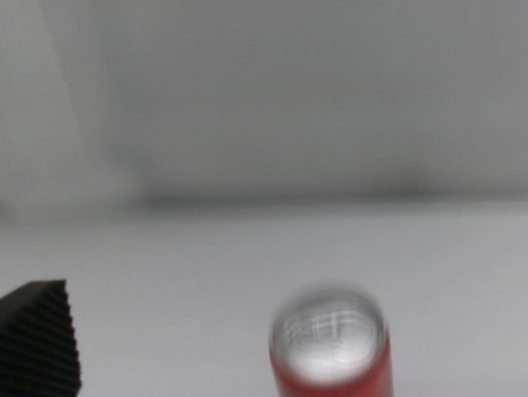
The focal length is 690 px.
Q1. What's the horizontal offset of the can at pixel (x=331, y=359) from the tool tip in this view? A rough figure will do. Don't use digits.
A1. One centimetre to the left

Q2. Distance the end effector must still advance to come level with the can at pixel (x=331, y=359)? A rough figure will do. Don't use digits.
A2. Sixteen centimetres

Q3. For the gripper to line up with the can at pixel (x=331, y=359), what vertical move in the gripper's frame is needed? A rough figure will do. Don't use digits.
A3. Thirteen centimetres down

